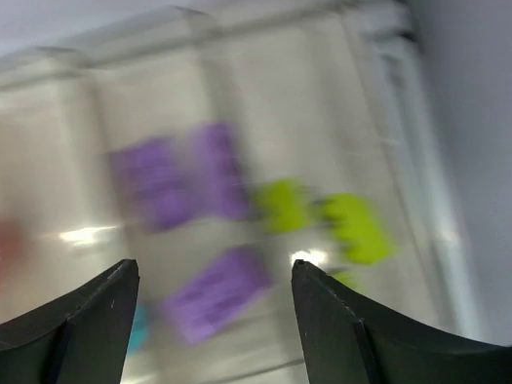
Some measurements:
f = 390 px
**Q: how far are the fingertips from the purple brick located at 211,299?**
approximately 8.1 cm

